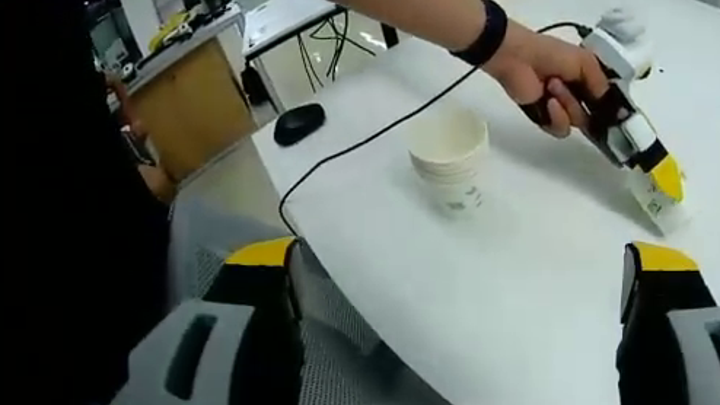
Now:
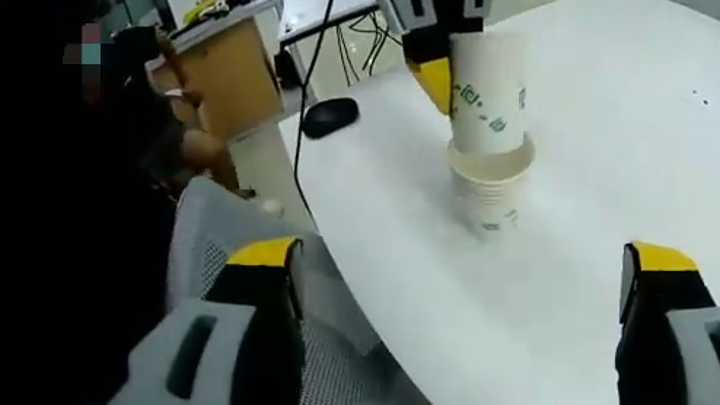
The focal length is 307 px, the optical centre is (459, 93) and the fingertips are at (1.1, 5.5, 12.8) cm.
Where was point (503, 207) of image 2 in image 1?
[466, 185]
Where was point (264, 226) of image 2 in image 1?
[253, 232]
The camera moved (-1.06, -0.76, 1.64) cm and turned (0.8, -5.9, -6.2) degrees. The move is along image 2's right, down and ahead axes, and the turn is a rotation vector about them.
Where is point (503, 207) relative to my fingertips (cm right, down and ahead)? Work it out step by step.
Same point in image 1: (466, 185)
Lens distortion: too large to triangulate
Depth by eye ≈ 24.9 cm
Right of the camera ≈ 3.8 cm
Down from the camera ≈ 9.8 cm
From the fingertips = (right, down, depth) - fingertips = (3.8, 9.8, 24.9) - (1.1, 5.5, 12.8) = (2.7, 4.3, 12.1) cm
Between the fingers? no
